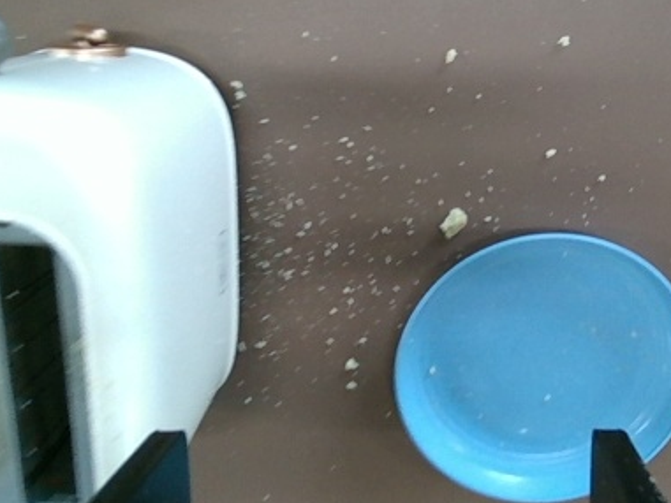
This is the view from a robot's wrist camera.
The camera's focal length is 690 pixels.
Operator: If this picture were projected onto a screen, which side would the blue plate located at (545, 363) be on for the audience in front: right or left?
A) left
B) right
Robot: B)
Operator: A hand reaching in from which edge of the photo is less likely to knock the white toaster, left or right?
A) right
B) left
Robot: A)
